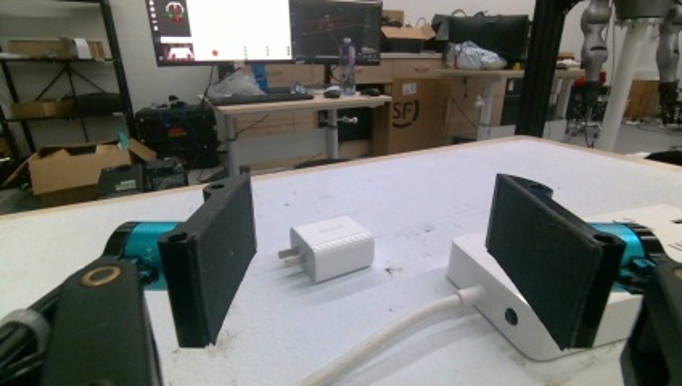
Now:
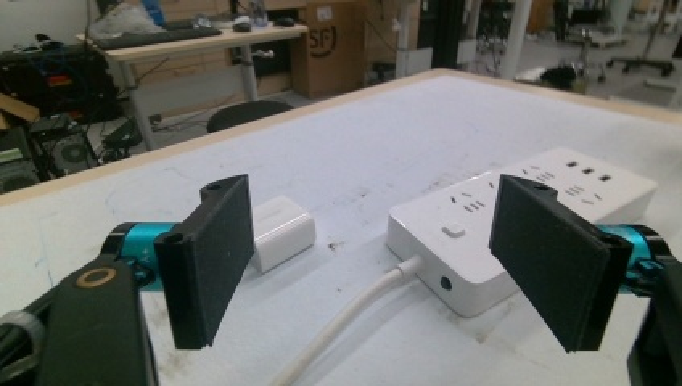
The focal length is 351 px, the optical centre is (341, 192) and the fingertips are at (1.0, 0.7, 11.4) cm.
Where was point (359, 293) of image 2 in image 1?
[410, 312]
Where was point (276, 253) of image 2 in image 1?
[331, 264]
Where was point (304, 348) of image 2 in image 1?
[345, 352]
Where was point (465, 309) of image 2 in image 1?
[533, 350]
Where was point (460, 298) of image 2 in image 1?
[527, 336]
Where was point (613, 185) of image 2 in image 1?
out of view
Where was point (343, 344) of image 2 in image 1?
[388, 361]
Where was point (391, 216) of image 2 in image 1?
[455, 244]
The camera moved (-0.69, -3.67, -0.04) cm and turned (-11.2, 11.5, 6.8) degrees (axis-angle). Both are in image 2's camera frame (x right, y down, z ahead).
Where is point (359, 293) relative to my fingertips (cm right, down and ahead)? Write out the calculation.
Match in image 1: (410, 312)
Lens distortion: small
Corrected for the turn = (410, 312) rotated by (11.2, -11.5, -6.8) degrees = (346, 233)
Shift in y = 233 - 293 = -60 px
Pixels from centre = 233 - 192 = 41 px
Depth = (focal length * move down - pixels from centre * move ahead) / shift = (351 * (-3.67) - 41 * (-0.04)) / (-60) = (-1288.17 - (-1.64)) / (-60) = -1286.53 / (-60) = 21.4 cm
Right of the camera = (x - centre x) * depth / focal length = (359 - 341) * 21.4 / 351 = 1.1 cm
Down from the camera = (y - centre y) * depth / focal length = (293 - 192) * 21.4 / 351 = 6.2 cm
Offset = (right, down, depth) - fingertips = (1.1, 6.2, 21.4) - (1.0, 0.7, 11.4) = (0.1, 5.5, 10.0) cm
Between the fingers? no
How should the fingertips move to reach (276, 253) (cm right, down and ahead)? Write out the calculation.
Match in image 1: (331, 264)
Lens distortion: small
Corrected for the turn = (331, 264) rotated by (11.2, -11.5, -6.8) degrees = (265, 200)
Shift in y = 200 - 253 = -53 px
Pixels from centre = 200 - 192 = 8 px
Depth = (focal length * move down - pixels from centre * move ahead) / shift = (351 * (-3.67) - 8 * (-0.04)) / (-53) = (-1288.17 - (-0.32)) / (-53) = -1287.85 / (-53) = 24.3 cm
Right of the camera = (x - centre x) * depth / focal length = (276 - 341) * 24.3 / 351 = -4.5 cm
Down from the camera = (y - centre y) * depth / focal length = (253 - 192) * 24.3 / 351 = 4.2 cm
Offset = (right, down, depth) - fingertips = (-4.5, 4.2, 24.3) - (1.0, 0.7, 11.4) = (-5.5, 3.5, 12.9) cm
Between the fingers? no
